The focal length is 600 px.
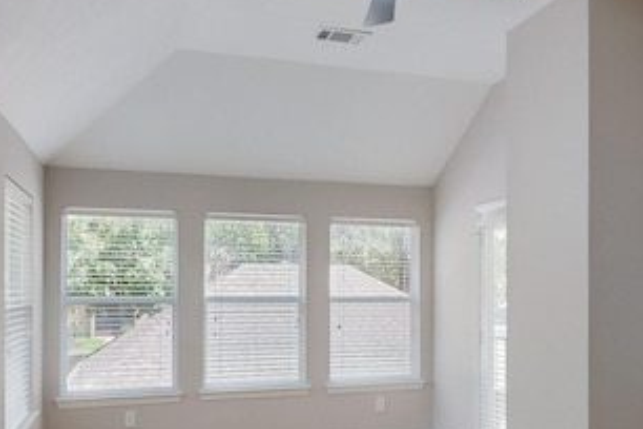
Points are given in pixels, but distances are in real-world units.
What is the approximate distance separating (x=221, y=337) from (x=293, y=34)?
2.52 metres

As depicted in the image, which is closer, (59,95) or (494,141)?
(59,95)

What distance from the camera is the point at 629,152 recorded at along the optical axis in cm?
323

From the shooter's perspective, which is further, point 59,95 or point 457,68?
point 457,68

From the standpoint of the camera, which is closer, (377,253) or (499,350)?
(499,350)

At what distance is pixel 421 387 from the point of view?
5.45 meters

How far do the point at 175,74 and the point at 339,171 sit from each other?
1647mm

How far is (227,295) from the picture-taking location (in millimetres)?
5086

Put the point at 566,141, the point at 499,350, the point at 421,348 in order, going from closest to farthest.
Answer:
the point at 566,141, the point at 499,350, the point at 421,348

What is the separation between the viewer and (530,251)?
354cm

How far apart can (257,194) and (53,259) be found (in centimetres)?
172

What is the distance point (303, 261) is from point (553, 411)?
260 centimetres

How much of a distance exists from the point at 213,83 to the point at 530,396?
119 inches

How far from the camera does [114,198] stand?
483 cm

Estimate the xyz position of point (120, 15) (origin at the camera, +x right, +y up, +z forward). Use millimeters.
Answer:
(-1015, 981, 3146)

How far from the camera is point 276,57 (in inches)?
171

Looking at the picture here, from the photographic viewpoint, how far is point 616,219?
10.4 ft

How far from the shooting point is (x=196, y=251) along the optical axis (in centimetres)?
499

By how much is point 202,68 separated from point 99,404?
8.82 feet

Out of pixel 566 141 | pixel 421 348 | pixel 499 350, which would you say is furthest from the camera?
pixel 421 348

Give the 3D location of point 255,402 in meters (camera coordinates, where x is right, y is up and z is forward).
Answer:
(-0.57, -1.62, 4.97)

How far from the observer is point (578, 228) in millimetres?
3183

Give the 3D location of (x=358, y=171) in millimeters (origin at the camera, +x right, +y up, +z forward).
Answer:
(319, 352, 5366)
